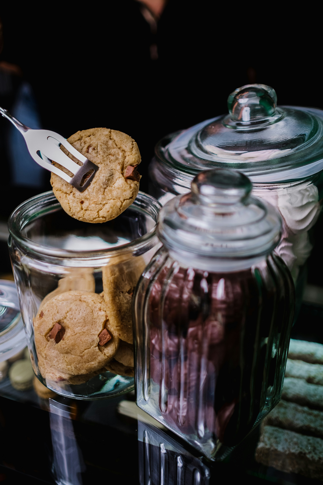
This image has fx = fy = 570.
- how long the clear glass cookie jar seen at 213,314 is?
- 222 millimeters
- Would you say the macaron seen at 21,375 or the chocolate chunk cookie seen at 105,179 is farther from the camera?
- The macaron
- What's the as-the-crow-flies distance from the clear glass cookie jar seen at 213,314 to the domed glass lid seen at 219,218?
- 75 millimeters
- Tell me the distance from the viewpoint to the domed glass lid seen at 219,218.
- 410 millimeters
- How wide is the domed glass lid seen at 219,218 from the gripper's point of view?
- 87 millimeters
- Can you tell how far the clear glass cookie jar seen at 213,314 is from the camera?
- 432 millimeters
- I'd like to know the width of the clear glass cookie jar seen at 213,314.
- 122 millimeters
